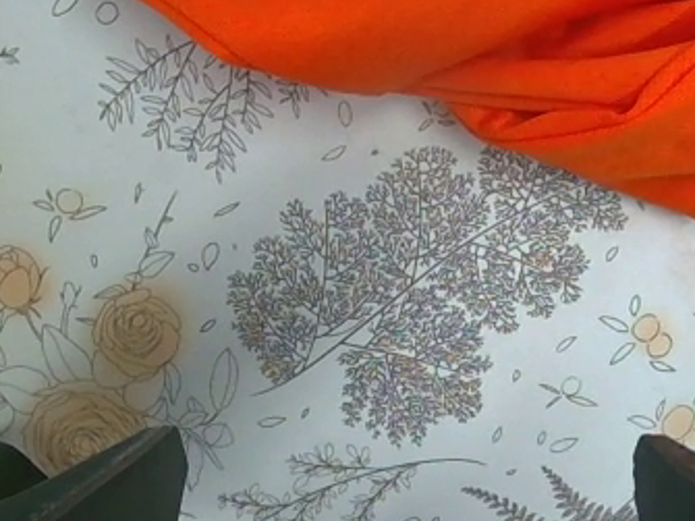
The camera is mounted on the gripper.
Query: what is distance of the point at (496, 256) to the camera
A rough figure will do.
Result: 26cm.
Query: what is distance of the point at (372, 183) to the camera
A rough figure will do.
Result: 26cm.
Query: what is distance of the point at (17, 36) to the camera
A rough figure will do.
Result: 25cm.
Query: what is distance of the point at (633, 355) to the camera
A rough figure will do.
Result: 27cm.
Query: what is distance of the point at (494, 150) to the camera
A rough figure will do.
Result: 25cm.
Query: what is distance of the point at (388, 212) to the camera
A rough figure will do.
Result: 26cm.
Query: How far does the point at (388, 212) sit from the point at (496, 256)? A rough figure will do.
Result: 4cm.
